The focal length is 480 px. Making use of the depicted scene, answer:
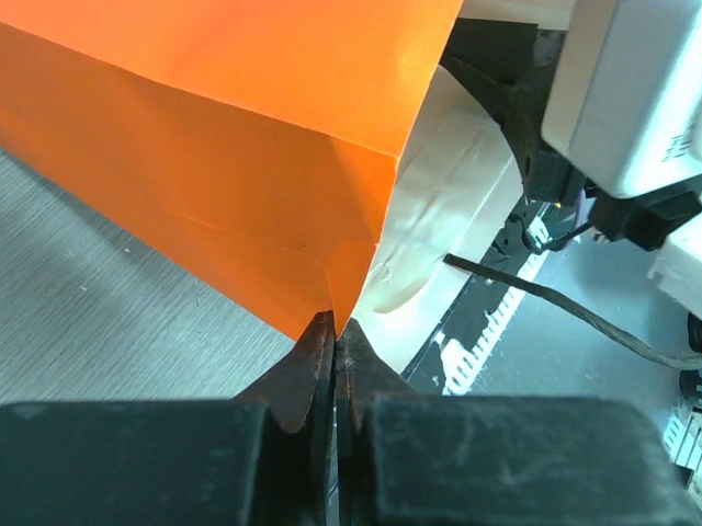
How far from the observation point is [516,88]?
0.590 ft

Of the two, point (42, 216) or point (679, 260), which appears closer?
point (679, 260)

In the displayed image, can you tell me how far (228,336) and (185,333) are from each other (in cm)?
3.0

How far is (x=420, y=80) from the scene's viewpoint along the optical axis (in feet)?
0.30

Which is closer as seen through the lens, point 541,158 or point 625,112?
point 625,112

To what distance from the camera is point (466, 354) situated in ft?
1.50

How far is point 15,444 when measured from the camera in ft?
0.10

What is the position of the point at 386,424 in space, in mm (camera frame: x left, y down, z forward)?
(-3, 12, 35)

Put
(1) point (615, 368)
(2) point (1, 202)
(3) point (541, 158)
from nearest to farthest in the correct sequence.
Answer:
1. (3) point (541, 158)
2. (2) point (1, 202)
3. (1) point (615, 368)

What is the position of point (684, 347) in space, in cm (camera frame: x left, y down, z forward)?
(-47.4, 12.1, 67.6)

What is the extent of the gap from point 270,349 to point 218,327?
0.04 metres

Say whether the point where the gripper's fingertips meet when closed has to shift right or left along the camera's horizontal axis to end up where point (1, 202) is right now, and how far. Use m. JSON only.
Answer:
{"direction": "left", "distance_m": 0.197}

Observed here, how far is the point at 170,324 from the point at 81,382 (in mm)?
63

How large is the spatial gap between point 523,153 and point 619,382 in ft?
1.75

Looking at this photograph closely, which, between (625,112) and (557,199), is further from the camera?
(557,199)

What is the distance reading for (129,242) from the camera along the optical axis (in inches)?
12.02

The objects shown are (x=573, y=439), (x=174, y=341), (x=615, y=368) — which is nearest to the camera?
(x=573, y=439)

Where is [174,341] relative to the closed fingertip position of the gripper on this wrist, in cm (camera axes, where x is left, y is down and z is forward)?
(11.4, 3.4, 16.9)

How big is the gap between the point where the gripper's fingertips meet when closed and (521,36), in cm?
15.3

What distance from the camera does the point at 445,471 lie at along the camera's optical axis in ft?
0.10

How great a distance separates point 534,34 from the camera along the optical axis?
0.684 ft

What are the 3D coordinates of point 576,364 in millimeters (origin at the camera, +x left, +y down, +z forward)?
(-258, 116, 545)

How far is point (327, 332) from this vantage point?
12.2 centimetres

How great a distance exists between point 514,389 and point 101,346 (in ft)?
1.28

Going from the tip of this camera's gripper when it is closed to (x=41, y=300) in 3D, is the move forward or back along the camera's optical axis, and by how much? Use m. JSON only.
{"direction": "forward", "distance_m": 0.129}

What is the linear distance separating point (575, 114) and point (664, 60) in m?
0.02

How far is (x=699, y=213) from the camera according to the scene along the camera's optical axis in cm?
9.3
